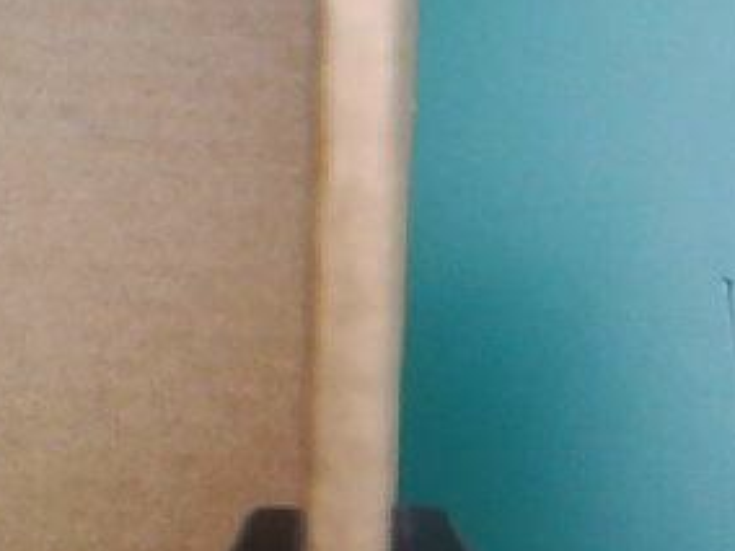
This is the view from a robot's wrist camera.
Q: The surface at (697, 241) or the surface at (107, 366), which one's closer?
A: The surface at (107, 366).
Q: What is the range offset of the surface at (707, 303) behind the surface at (197, 389)? Roughly is fine. Say it as you would aloud.
A: Twelve centimetres.
Q: Report the depth value at the surface at (562, 391). Roughly is fine. Say it as you would aloud.
A: Twenty-eight centimetres.
Q: Estimate, in the real 3D scene, the distance from the surface at (645, 99) to the surface at (537, 208). Roughly is fine. Say it as you would aloud.
A: Three centimetres.
